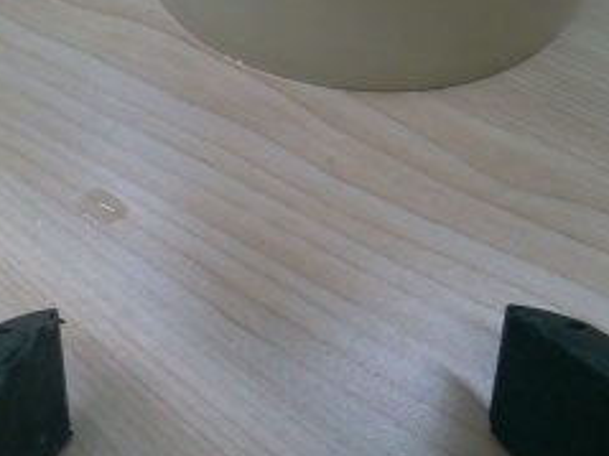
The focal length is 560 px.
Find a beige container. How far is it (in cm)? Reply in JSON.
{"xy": [345, 39], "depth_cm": 13.3}
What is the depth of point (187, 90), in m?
0.144
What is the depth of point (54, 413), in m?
0.083
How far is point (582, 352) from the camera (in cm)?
7.2
